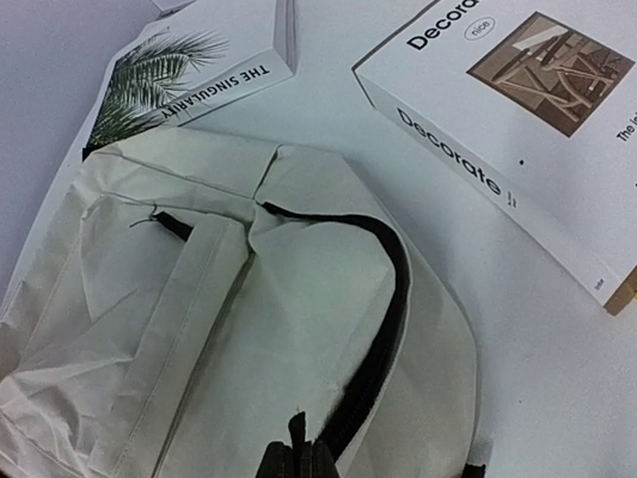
1. i need the depth for the Decorate book located at column 530, row 105
I need it in mm.
The camera is 197 mm from the Decorate book located at column 530, row 105.
2. i need the depth for the spot at column 32, row 50
I need it in mm.
The camera is 459 mm from the spot at column 32, row 50.
3. i need the depth for the spot at column 261, row 106
I need it in mm.
The camera is 354 mm from the spot at column 261, row 106.
4. i need the depth for the spot at column 67, row 317
I need it in mm.
The camera is 305 mm from the spot at column 67, row 317.
5. i need the depth for the spot at column 504, row 145
I need it in mm.
The camera is 195 mm from the spot at column 504, row 145.
6. i need the depth for the palm-cover book located at column 189, row 75
I need it in mm.
The camera is 365 mm from the palm-cover book located at column 189, row 75.
7. The spot at column 261, row 106 and the Decorate book located at column 530, row 105: distance? I need it in mm.
Around 233 mm, point to point.
